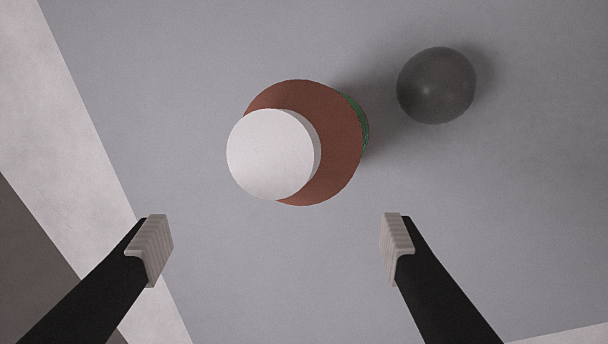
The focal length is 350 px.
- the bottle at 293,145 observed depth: 11.0 cm
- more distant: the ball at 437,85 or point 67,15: Point 67,15
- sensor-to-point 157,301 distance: 29.1 cm
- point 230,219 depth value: 26.0 cm
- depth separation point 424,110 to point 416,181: 4.3 cm
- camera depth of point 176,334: 29.3 cm
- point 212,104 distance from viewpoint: 24.8 cm
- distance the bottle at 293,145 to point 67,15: 25.8 cm
